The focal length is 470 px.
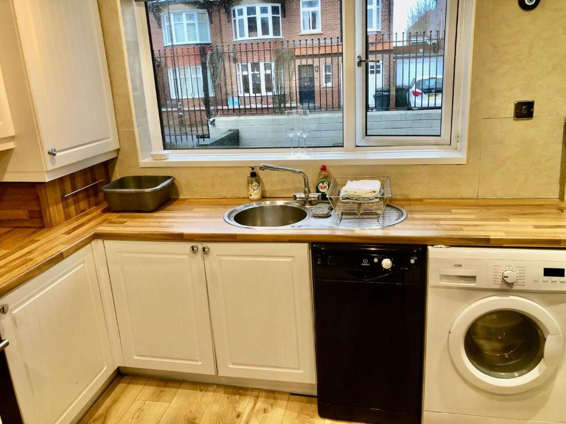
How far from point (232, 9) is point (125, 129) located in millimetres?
864

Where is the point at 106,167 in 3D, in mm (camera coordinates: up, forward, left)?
(250, 2656, 992)

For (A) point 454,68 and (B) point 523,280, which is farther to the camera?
(A) point 454,68

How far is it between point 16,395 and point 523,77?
8.02ft

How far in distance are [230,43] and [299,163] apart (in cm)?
77

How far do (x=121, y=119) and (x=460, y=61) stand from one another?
5.85 feet

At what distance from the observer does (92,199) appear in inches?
99.3

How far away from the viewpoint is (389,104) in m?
2.50

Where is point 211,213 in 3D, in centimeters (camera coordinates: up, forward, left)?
(-1, 232, 35)

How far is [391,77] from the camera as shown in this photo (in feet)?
8.03

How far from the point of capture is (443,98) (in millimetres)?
2418

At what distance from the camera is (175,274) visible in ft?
7.02

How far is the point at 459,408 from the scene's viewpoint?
1.99 metres

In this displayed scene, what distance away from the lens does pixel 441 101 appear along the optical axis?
95.6 inches

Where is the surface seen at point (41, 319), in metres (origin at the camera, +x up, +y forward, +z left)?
(-0.42, 1.83, 0.94)

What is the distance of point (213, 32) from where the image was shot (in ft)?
8.44

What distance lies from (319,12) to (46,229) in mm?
1713

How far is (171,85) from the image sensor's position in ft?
8.87

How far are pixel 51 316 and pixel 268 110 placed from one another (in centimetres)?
151
